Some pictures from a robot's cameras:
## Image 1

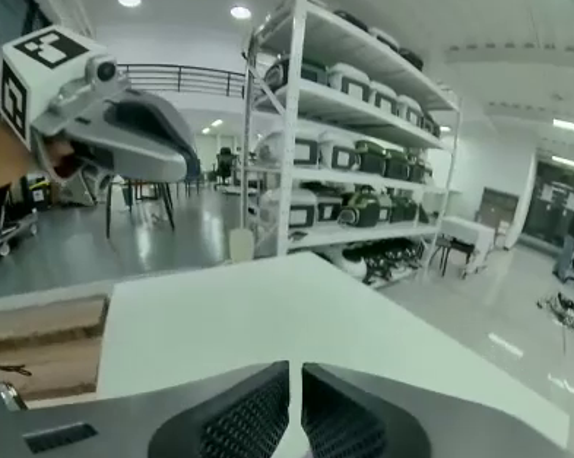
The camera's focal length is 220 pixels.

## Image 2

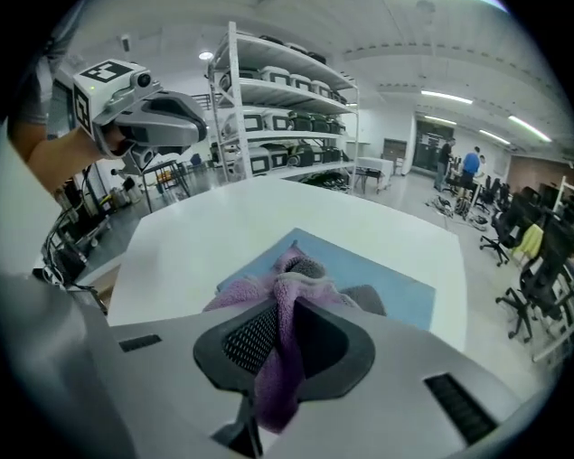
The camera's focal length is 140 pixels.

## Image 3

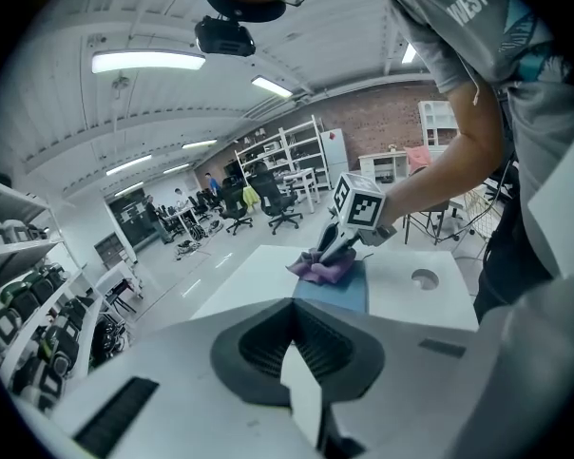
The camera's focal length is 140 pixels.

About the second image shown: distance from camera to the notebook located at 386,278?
~0.14 metres
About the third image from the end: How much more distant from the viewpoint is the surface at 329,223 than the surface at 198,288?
~1.10 metres
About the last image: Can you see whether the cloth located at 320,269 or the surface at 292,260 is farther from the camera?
the surface at 292,260
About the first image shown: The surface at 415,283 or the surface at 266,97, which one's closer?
the surface at 266,97
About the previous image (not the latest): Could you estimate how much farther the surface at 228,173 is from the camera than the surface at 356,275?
~1.27 metres
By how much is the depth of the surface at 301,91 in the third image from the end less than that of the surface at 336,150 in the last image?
2.31 metres
